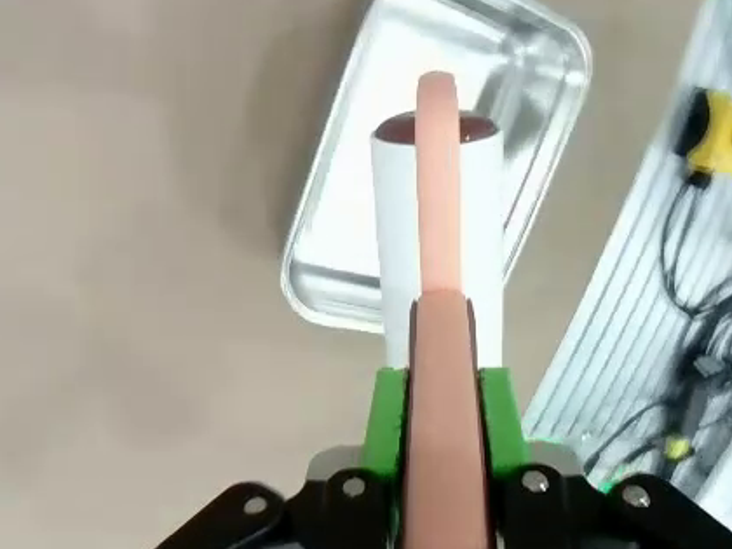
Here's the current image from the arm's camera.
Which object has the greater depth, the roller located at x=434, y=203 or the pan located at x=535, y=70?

pan

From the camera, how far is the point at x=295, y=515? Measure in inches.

4.3

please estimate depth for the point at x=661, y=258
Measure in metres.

0.670

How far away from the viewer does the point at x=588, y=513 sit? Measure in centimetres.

10.3

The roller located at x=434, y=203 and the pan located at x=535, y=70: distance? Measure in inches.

8.4

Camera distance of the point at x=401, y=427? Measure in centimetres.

13.0

